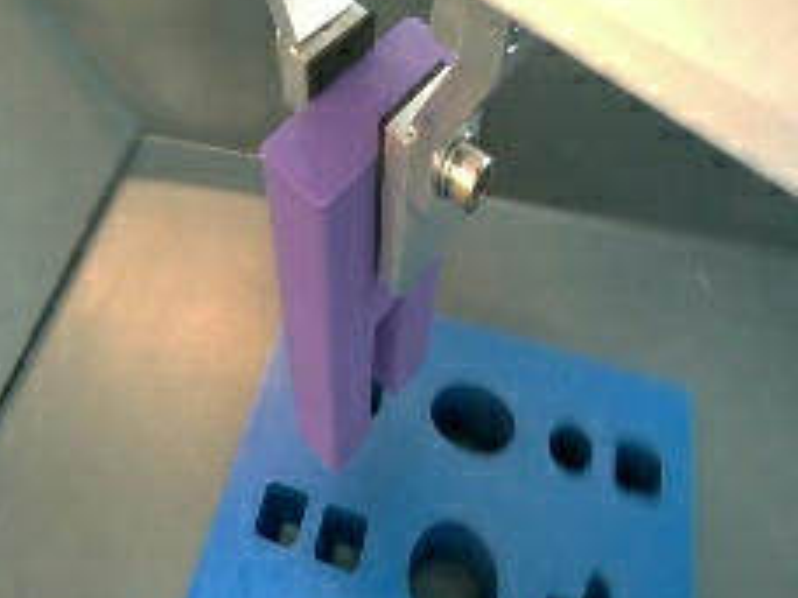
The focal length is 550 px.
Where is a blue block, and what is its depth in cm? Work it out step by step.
Pixel: (533, 473)
Opposite edges: (204, 552), (691, 552)
Apparent size = 691 − 204 = 487 px
True size ≈ 23.6 cm
Distance = focal length × true size / apparent size = 550 × 23.6 / 487 = 26.7 cm
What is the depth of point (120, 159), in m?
0.471
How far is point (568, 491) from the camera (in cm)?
27.4
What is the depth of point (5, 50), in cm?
41.8
